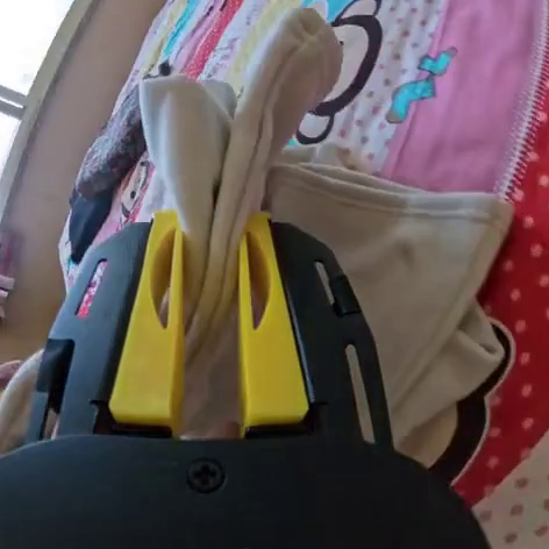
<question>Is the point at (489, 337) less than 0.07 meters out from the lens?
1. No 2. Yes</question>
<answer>1.</answer>
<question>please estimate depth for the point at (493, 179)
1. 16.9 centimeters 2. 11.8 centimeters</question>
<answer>1.</answer>
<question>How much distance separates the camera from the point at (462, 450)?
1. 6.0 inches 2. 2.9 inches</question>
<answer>1.</answer>
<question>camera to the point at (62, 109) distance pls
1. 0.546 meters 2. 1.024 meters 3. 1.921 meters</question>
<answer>2.</answer>
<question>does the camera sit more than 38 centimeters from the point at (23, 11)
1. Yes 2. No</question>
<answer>1.</answer>
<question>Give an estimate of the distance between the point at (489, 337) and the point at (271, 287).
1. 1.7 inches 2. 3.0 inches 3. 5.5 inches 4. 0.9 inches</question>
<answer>3.</answer>
